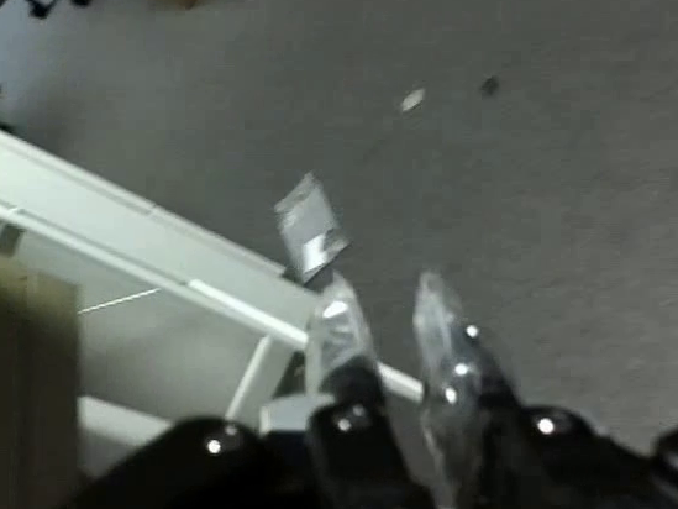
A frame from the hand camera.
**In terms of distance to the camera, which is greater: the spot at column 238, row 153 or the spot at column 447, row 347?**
The spot at column 238, row 153

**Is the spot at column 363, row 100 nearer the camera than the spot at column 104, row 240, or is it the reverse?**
The spot at column 104, row 240

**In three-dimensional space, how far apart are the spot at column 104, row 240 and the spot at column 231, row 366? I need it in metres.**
0.31 m

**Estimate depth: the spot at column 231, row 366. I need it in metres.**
1.51 m

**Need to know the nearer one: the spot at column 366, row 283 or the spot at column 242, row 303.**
The spot at column 242, row 303

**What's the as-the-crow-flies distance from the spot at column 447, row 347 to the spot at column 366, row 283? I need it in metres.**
1.65 m

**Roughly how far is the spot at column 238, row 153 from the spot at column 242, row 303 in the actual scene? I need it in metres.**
0.84 m

